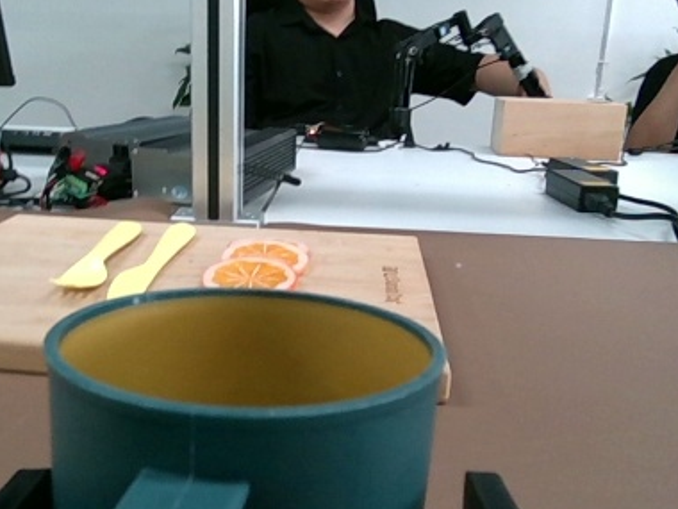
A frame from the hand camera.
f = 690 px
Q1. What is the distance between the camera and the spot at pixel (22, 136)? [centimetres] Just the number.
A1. 106.0

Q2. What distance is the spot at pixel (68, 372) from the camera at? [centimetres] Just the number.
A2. 11.6

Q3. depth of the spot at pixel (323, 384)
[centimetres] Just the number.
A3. 16.4

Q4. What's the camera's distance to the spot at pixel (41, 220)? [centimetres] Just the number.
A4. 54.5

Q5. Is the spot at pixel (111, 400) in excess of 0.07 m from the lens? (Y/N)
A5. Y.

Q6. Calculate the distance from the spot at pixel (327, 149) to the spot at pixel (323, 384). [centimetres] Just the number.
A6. 101.5

